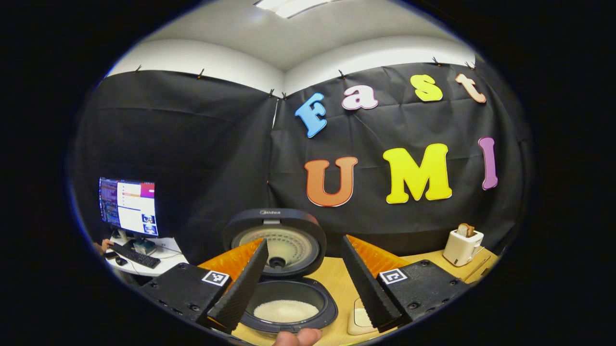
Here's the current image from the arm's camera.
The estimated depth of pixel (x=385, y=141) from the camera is 65 centimeters.
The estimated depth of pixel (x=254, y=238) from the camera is 26 centimeters.
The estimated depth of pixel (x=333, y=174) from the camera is 80 centimeters.
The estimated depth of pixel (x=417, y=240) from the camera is 52 centimeters.
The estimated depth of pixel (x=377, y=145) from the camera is 68 centimeters.
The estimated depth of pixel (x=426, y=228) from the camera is 50 centimeters.
